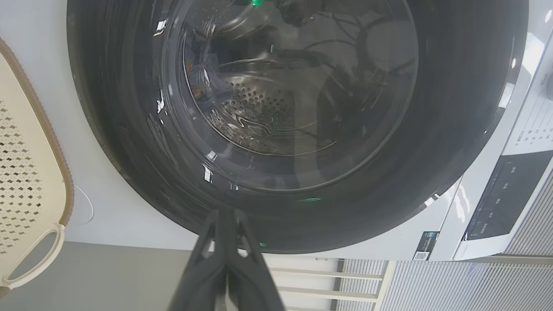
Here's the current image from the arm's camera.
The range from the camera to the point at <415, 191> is 37.1 centimetres.
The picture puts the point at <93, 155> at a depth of 41.1 centimetres.
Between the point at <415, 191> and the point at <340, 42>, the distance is 19.2 centimetres.
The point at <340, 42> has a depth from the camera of 33.4 centimetres.
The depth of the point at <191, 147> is 38.2 centimetres.
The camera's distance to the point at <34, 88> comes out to 35.6 centimetres.
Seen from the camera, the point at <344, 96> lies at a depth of 35.5 centimetres.
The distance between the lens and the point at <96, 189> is 44.3 centimetres.
